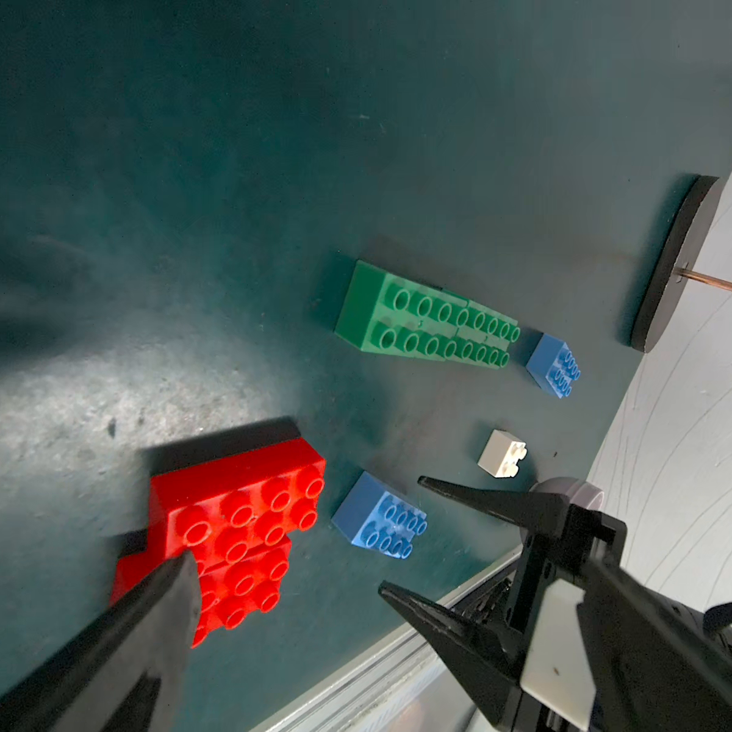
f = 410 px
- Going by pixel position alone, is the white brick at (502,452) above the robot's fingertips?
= yes
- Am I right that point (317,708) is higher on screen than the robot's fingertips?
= no
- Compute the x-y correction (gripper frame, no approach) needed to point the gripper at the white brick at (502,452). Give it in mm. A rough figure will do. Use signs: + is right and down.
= (90, 127)
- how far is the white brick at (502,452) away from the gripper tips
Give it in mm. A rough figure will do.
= 255
